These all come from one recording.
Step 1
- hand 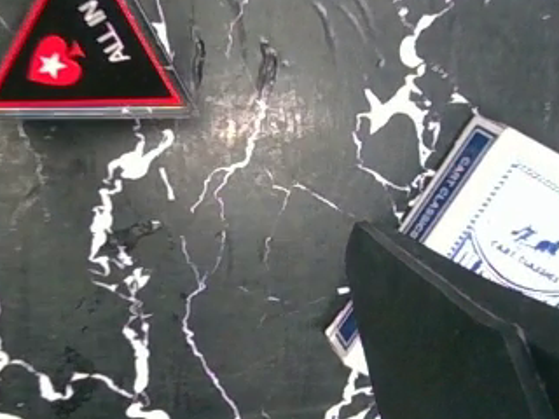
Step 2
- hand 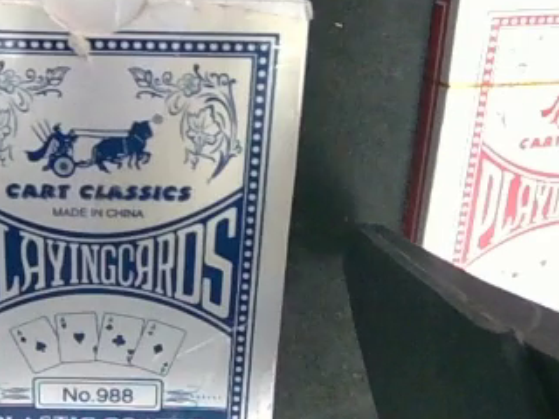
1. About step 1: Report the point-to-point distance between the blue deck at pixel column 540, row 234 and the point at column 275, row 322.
approx. 0.09 m
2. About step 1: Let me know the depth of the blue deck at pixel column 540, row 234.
approx. 0.26 m
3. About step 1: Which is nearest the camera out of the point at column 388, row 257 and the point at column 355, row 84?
the point at column 388, row 257
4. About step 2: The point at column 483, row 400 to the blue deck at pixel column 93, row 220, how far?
approx. 0.06 m
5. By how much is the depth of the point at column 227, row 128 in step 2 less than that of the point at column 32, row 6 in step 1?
0.09 m
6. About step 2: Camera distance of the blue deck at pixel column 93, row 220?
approx. 0.12 m
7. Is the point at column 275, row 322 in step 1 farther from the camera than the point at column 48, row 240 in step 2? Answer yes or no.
yes
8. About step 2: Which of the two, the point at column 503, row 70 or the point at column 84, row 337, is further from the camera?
the point at column 503, row 70
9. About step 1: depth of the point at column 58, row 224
approx. 0.23 m
